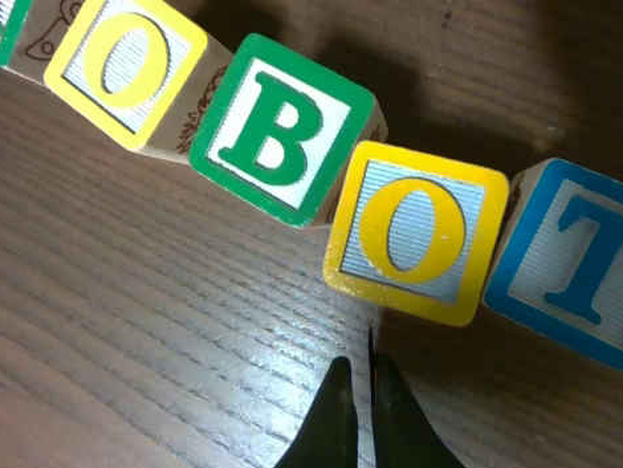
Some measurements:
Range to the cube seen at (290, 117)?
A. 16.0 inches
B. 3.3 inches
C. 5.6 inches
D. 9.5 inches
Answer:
B.
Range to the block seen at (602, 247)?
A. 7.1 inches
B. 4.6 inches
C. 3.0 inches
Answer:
C.
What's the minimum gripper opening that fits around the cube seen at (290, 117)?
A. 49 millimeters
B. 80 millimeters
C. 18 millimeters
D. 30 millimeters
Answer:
D.
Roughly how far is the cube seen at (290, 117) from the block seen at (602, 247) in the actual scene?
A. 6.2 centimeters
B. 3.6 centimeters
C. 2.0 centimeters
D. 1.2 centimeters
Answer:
A.
